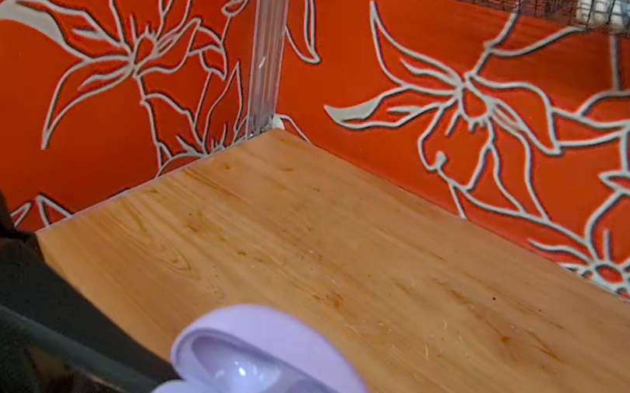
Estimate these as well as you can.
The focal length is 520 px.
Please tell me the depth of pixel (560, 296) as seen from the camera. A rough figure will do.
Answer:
About 65cm
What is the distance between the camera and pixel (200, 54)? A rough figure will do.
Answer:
About 76cm
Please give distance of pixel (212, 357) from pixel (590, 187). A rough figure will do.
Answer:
About 65cm
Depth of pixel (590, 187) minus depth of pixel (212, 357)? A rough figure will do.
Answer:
About 57cm
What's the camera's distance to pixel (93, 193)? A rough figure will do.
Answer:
About 69cm
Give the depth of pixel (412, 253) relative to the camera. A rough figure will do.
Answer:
About 67cm
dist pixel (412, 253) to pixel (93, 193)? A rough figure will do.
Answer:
About 42cm
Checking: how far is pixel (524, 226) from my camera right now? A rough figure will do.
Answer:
About 74cm
